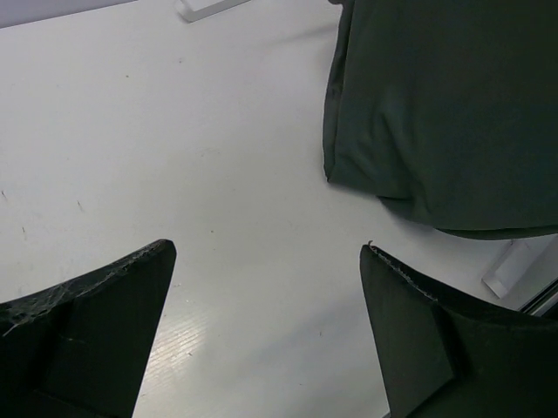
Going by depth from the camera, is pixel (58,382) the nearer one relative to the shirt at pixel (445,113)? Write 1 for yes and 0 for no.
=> 1
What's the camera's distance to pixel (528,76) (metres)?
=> Approximately 0.250 metres.
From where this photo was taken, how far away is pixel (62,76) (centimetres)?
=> Approximately 47.4 centimetres.
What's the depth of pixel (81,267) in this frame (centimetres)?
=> Approximately 38.2 centimetres.
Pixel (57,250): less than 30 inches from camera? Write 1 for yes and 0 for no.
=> 1
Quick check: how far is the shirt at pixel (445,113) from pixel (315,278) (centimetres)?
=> Approximately 23.2 centimetres.
